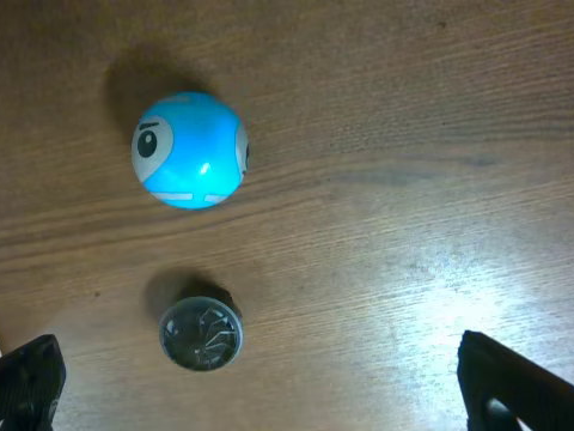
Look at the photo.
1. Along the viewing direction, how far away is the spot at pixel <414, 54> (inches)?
The spot at pixel <414, 54> sits about 9.1 in away.
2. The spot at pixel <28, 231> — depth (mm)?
235 mm.
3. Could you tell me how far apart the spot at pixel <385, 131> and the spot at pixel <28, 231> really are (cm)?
23.4 cm or so.
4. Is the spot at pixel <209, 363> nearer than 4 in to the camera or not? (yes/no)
no
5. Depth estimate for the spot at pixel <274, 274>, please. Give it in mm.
Its depth is about 256 mm.
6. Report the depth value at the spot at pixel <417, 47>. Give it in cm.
Estimated at 23.0 cm.
